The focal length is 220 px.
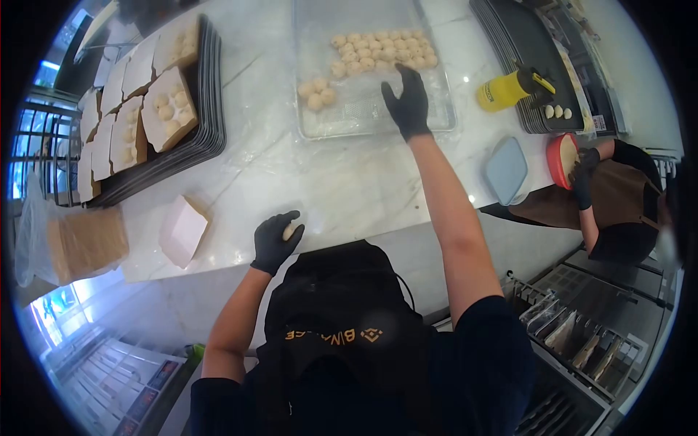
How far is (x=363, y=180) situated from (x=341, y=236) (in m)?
0.148

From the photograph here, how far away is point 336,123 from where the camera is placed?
1.591 ft

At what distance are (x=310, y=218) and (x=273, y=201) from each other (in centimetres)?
10.2

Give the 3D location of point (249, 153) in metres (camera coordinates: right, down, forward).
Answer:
(-0.243, -0.146, 0.487)

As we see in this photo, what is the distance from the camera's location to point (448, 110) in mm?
501

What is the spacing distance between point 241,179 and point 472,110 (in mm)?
637

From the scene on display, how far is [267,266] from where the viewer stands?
44.8cm

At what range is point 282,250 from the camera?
0.456 metres

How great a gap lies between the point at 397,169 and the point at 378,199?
8.7 centimetres

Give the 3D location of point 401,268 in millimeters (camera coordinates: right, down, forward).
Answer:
(331, 349, 1369)

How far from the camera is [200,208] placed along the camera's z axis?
19.59 inches

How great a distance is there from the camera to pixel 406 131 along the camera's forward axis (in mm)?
399

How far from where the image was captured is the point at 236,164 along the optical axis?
486 mm

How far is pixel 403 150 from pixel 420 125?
0.129 m

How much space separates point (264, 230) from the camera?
0.452m

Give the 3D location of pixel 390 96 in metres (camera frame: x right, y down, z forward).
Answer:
(0.079, -0.228, 0.386)

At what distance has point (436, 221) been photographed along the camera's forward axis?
0.399 m

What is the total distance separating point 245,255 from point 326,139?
1.184 ft
